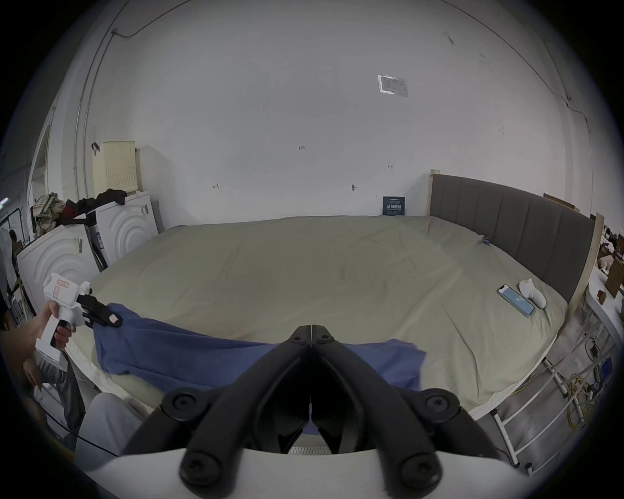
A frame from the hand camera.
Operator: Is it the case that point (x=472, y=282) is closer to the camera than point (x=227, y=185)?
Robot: yes
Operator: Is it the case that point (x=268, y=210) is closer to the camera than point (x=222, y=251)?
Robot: no
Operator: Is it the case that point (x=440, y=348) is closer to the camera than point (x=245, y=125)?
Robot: yes
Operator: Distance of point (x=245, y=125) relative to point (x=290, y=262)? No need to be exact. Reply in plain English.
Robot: A string stretched from point (x=290, y=262) to point (x=245, y=125) would measure 1.05 m.
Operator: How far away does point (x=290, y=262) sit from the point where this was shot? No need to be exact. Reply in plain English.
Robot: The camera sees point (x=290, y=262) at a depth of 0.60 m.
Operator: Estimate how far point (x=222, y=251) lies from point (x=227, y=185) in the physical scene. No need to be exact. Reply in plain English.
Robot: Point (x=227, y=185) and point (x=222, y=251) sit about 0.70 m from each other.
